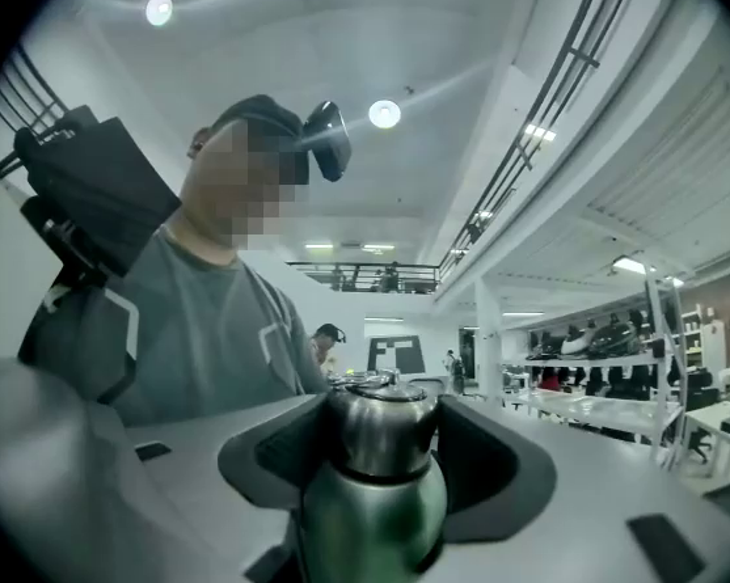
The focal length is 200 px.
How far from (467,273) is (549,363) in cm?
216.2

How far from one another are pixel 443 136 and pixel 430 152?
462mm

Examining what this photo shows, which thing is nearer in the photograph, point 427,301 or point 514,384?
point 514,384

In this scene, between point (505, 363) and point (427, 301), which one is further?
point (427, 301)

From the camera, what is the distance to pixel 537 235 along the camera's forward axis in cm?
157.8

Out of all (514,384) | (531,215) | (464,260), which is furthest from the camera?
(464,260)

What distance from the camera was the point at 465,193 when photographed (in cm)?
440.9

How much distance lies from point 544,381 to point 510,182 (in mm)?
2755

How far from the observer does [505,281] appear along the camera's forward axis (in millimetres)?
3311

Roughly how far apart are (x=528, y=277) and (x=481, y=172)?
2574mm

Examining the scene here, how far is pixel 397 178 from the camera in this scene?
14.783 feet

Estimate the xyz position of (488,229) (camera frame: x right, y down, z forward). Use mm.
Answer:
(1630, -847, 2309)

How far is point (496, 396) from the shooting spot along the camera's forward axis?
85.28 inches

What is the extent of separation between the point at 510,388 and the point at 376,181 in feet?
16.774

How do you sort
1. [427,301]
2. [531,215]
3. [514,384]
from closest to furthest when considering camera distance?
[531,215] → [514,384] → [427,301]

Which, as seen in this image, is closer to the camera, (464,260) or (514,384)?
(514,384)

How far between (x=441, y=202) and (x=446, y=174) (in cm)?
93.6

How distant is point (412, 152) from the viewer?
373.4 cm

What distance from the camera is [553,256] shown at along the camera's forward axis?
2.304m

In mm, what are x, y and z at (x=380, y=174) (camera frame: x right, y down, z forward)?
(341, -2856, 4472)

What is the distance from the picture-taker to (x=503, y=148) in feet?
9.814

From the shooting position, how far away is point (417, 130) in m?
3.212

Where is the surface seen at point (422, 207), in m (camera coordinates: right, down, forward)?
(1.612, -2.418, 5.297)
